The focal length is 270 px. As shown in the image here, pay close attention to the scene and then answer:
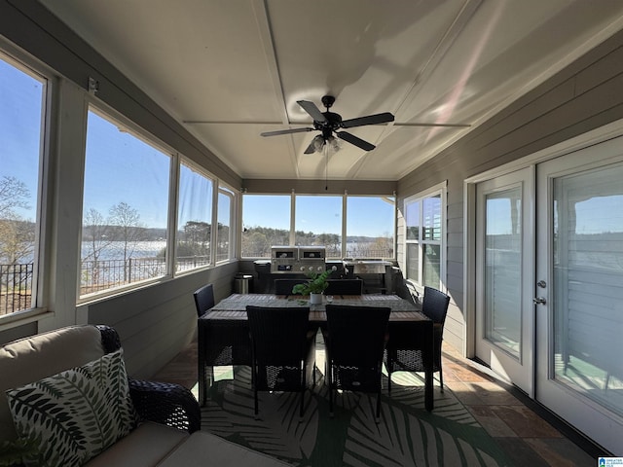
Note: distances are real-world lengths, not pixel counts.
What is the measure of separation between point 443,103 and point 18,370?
3.28 metres

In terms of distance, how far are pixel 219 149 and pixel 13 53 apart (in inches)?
103

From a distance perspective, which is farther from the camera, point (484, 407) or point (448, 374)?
point (448, 374)

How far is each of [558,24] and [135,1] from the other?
7.86ft

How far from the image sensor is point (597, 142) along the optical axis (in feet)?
5.70

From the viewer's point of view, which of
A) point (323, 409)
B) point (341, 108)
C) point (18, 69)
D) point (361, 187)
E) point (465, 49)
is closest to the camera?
point (18, 69)

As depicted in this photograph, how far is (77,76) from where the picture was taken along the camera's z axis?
169 cm

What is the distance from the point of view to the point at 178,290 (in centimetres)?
300

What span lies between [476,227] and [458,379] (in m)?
1.62

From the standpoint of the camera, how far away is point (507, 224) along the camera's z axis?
262cm

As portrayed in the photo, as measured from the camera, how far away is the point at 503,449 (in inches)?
68.4

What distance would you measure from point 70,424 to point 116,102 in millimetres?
2058

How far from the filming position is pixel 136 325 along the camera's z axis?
2.29m

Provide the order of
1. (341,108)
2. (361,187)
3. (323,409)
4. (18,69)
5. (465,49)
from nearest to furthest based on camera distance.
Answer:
(18,69) → (465,49) → (323,409) → (341,108) → (361,187)

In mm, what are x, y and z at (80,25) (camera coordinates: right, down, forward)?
(-1410, -1268, 1646)

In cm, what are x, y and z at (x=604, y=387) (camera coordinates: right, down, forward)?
(190, 100, 175)

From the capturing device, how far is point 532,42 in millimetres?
1712

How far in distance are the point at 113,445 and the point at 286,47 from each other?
236cm

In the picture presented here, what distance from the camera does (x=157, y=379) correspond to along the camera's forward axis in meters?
2.52

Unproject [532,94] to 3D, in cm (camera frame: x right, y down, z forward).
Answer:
(179, -112, 218)

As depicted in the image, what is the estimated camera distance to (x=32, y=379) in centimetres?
109

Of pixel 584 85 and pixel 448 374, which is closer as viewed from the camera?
pixel 584 85

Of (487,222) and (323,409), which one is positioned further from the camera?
(487,222)
